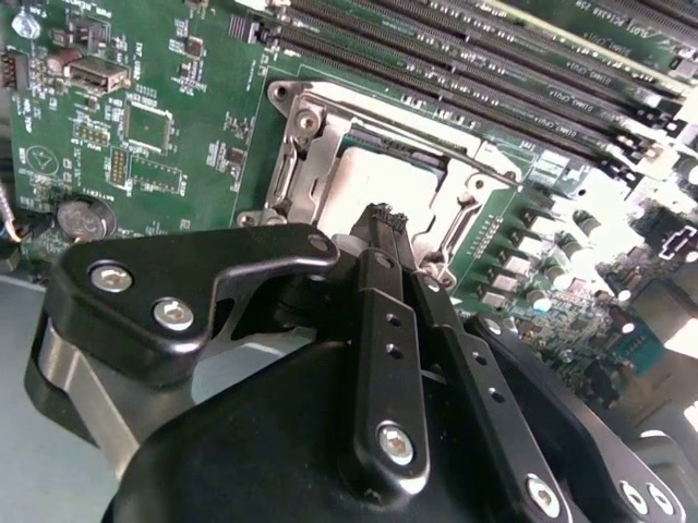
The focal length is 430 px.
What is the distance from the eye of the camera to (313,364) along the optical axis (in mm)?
82

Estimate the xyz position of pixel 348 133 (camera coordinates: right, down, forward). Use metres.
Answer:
(0.000, -0.047, 0.160)

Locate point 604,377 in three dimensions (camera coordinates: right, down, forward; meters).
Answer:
(0.132, 0.061, 0.220)

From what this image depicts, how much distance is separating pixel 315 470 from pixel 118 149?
15.6 cm

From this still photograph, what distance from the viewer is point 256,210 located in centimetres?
18.3

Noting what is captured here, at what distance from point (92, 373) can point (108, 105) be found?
129 millimetres

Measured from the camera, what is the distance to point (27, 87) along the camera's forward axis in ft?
0.513

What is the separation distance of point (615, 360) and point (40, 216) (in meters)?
0.285

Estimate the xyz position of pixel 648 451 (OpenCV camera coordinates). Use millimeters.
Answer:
(134, 86, 191)

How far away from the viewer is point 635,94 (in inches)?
5.90

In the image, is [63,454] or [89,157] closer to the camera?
[63,454]

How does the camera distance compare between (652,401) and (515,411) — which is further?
(652,401)

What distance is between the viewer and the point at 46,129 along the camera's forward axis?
0.166 meters

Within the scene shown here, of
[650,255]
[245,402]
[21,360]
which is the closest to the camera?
[245,402]

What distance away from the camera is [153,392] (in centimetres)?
6.9

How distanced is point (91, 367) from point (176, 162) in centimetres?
12.1

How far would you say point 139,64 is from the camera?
0.498ft

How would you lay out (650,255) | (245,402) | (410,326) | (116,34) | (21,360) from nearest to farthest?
1. (245,402)
2. (410,326)
3. (116,34)
4. (21,360)
5. (650,255)

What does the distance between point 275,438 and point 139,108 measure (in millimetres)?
144

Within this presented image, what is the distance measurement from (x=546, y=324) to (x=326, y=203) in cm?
12.9

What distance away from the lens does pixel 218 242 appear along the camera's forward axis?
95 mm

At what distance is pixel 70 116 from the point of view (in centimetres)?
16.3

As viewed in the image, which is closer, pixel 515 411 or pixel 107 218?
pixel 515 411
